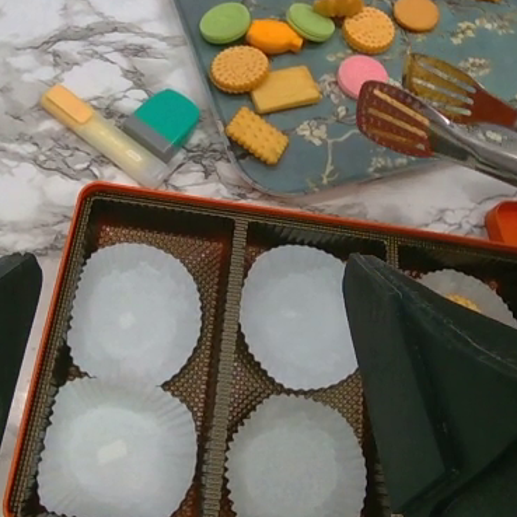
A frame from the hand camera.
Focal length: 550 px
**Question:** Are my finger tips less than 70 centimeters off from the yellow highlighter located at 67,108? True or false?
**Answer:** true

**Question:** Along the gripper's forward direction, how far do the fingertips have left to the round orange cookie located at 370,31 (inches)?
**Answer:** 14 inches.

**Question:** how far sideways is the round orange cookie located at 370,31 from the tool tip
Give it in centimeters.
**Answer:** Roughly 15 centimeters right for the round orange cookie located at 370,31.

